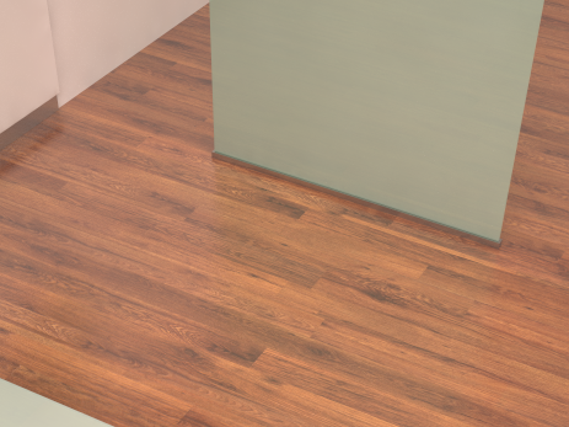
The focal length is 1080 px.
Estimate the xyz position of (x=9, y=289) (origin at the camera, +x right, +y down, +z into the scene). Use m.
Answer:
(-1.02, 0.28, 4.06)

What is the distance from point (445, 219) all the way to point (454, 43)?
2.38 feet

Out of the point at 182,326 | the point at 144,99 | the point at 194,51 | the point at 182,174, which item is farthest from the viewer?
the point at 194,51

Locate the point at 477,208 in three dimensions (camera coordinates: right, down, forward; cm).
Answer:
(75, -2, 430)

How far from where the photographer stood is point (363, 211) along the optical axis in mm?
4527

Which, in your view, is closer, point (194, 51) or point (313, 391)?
point (313, 391)

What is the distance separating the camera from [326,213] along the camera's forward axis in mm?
4509

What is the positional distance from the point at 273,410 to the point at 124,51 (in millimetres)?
2536

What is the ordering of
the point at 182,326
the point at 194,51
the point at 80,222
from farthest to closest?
the point at 194,51 > the point at 80,222 > the point at 182,326

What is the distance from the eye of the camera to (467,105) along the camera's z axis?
410 cm

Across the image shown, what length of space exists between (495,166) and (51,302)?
1.73 m

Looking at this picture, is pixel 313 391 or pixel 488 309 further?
pixel 488 309

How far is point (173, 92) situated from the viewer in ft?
17.4

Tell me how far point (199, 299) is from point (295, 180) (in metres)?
0.86

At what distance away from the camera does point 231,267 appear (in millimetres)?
4197

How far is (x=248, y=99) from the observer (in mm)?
4600

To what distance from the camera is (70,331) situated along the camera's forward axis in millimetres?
3871

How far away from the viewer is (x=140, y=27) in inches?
220

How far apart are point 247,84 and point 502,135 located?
1.08m

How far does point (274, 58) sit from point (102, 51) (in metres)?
1.24

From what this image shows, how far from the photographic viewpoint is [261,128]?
4642mm

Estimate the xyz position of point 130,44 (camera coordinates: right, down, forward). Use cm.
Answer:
(-75, -80, 556)

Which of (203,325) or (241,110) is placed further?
(241,110)
